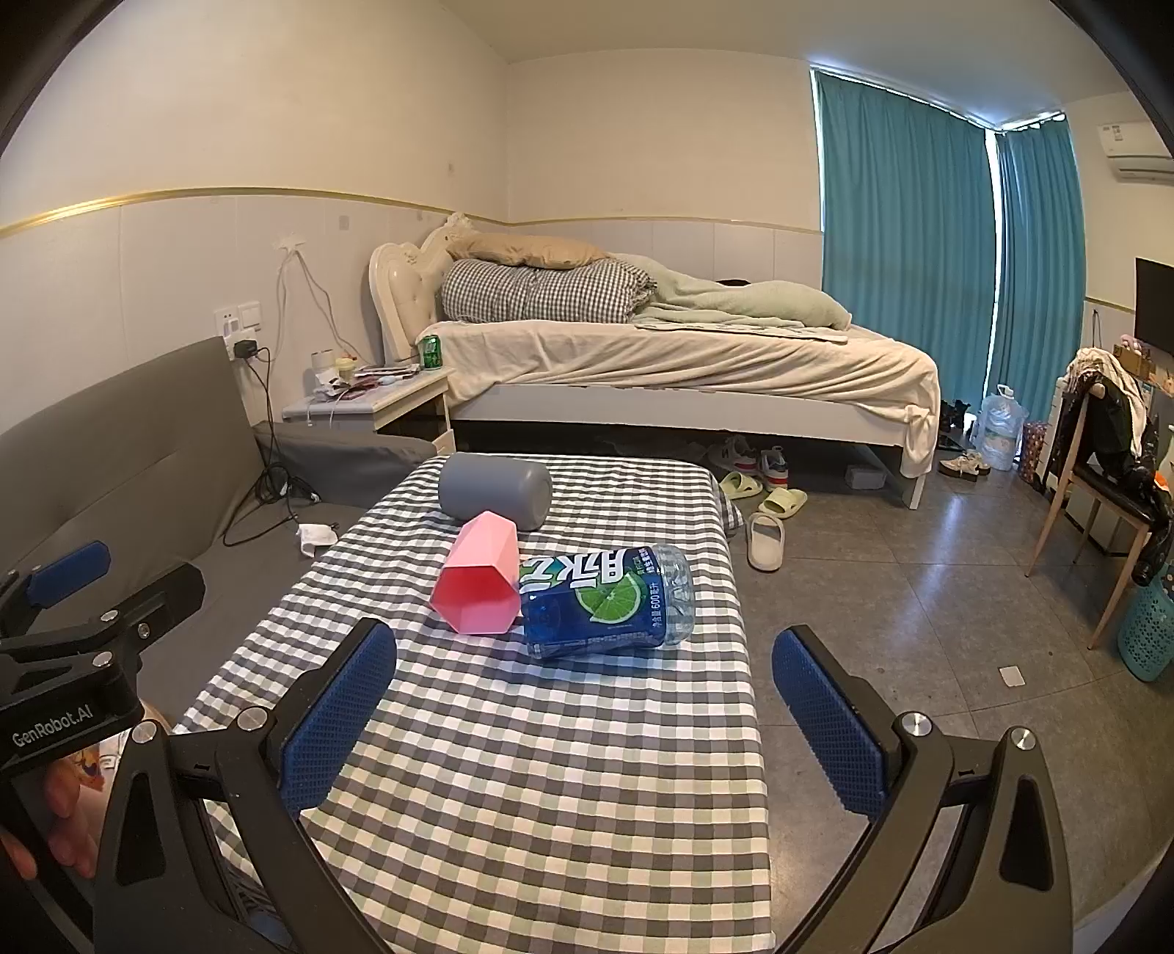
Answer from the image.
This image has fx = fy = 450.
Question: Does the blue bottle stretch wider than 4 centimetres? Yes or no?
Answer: yes

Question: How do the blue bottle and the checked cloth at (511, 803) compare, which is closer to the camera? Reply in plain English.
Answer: Looking at the blue bottle and the checked cloth at (511, 803), what sits nearer the lens is the checked cloth.

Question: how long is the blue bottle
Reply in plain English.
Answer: The actual length of the blue bottle is close to 10.8 centimetres.

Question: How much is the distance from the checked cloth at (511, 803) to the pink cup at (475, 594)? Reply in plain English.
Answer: The direct distance between the checked cloth at (511, 803) and the pink cup at (475, 594) works out to 15.0 centimetres.

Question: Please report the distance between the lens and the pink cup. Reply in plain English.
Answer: The pink cup appears at a camera distance of 30.9 centimetres.

